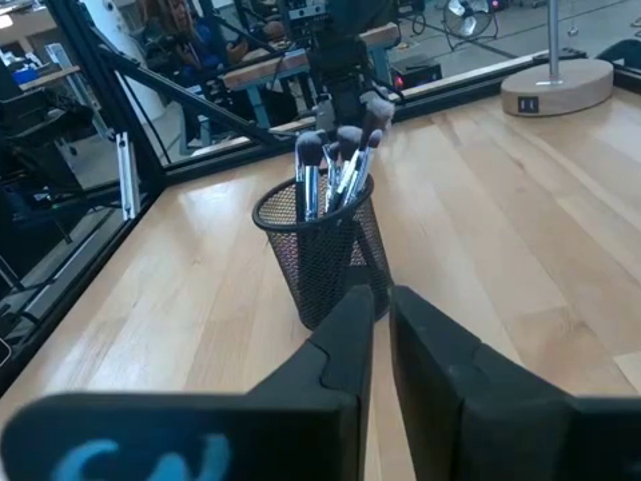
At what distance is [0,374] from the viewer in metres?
0.444

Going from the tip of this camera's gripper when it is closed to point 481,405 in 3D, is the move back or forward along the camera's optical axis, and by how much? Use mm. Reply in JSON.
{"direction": "back", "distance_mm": 54}

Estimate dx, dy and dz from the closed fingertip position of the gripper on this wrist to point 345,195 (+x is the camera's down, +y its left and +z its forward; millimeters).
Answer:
(-53, -2, 215)

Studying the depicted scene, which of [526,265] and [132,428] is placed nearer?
[132,428]

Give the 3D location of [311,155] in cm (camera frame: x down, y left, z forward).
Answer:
(-6.8, 0.6, 34.5)

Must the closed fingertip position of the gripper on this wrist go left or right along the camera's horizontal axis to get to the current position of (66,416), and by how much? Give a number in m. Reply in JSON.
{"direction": "left", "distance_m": 0.036}

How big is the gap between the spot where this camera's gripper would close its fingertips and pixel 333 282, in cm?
22.3

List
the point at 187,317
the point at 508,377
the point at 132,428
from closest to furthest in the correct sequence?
the point at 132,428, the point at 508,377, the point at 187,317

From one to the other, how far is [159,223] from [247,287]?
35.6 cm

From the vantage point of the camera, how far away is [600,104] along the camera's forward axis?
62.8cm

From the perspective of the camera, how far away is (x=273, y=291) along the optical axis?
1.462ft

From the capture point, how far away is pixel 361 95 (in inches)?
27.02

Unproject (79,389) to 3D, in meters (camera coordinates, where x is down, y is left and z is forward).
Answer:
(0.136, 0.219, 0.400)

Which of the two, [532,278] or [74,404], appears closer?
[74,404]

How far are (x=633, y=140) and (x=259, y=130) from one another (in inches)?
24.61

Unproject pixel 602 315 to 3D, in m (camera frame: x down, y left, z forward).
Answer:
(0.052, -0.196, 0.285)

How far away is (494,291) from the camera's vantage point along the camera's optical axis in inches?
13.43

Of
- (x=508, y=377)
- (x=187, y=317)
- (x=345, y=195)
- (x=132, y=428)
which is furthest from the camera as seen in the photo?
(x=187, y=317)

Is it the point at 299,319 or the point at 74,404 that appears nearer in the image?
the point at 74,404

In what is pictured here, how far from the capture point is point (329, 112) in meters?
0.699

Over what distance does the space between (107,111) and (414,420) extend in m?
0.851

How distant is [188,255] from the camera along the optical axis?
59.7cm

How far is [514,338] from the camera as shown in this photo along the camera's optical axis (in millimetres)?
292

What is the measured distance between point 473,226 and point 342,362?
40.5 cm

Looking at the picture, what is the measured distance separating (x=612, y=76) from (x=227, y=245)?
0.619 meters

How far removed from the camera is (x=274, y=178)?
0.778 metres

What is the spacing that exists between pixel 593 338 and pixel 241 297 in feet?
1.057
